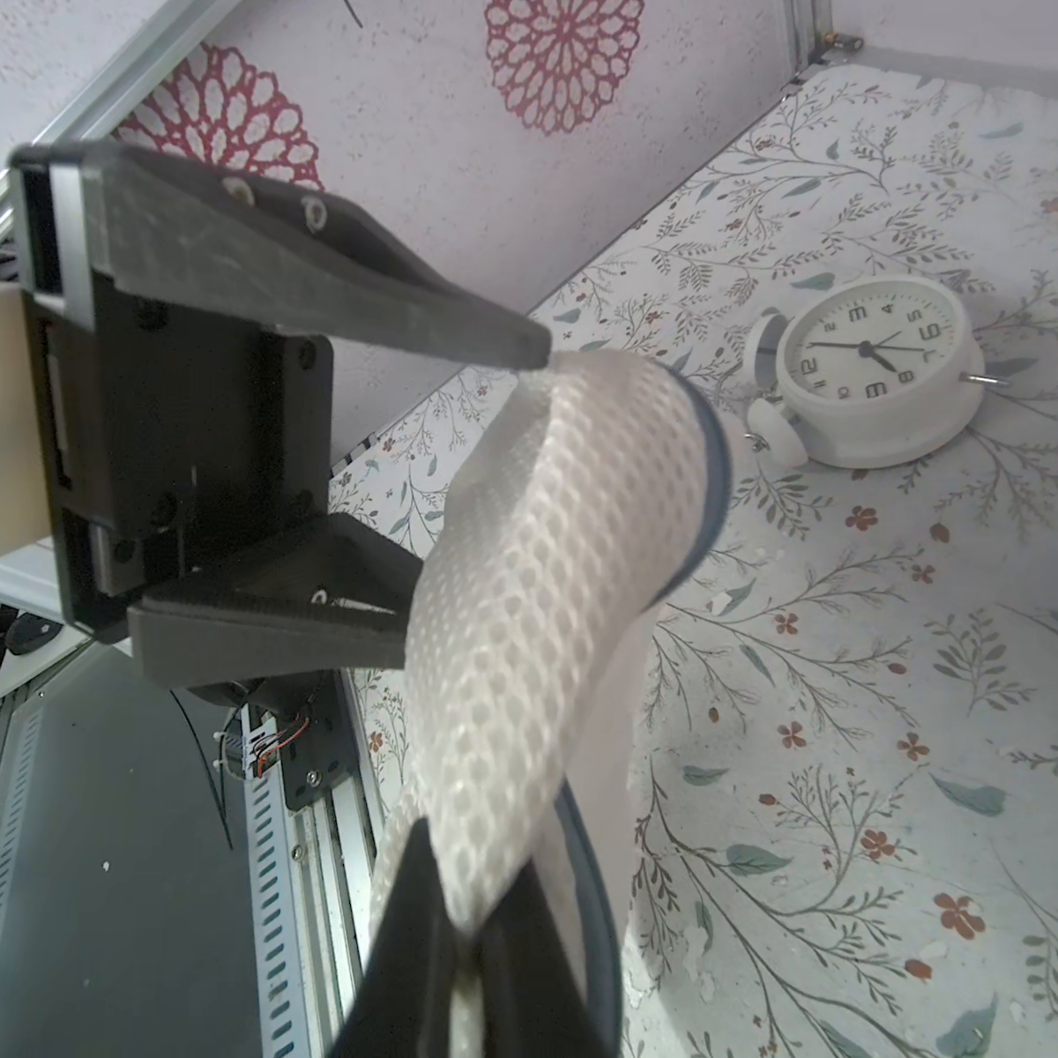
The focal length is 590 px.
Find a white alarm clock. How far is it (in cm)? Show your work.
Position in the image: (880, 358)
Edges: (822, 299), (900, 462)
Size in pixels = sqrt((900 - 822)**2 + (462 - 299)**2) = 181 px
Real size ~ 11.9 cm
Depth = focal length * real size / size in pixels = 590 * 11.9 / 181 = 38.8 cm
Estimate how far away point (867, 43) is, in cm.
61.2
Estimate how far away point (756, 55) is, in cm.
66.5
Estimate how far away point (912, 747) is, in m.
0.305
